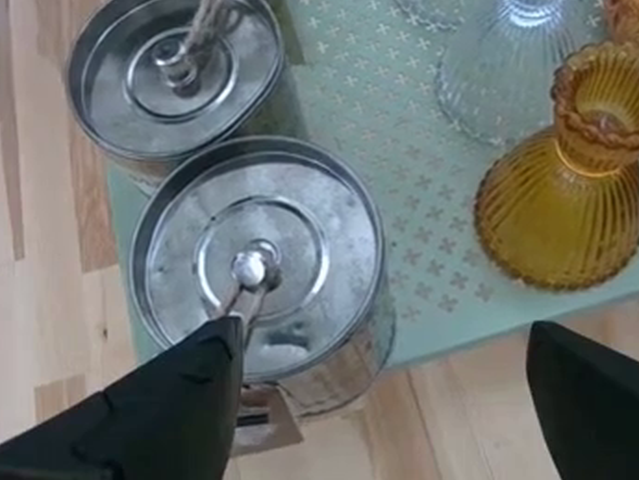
> Estimate the left/right move needed to align the gripper with the silver tin near (154, 119). In centimeters, please. Positive means right.
-6.9
> What is the forward (approach-axis) distance from the jaw tips to the silver tin near (154, 119) in centimeters?
10.4
